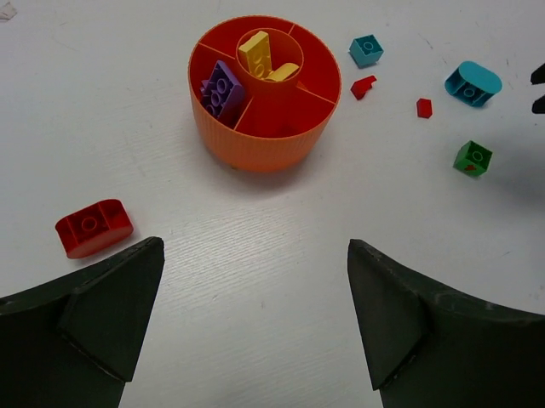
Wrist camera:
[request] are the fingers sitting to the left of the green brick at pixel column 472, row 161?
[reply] yes
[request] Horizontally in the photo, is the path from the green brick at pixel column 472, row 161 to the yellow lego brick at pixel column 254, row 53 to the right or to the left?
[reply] left
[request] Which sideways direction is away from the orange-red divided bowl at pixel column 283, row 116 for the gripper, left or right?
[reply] left
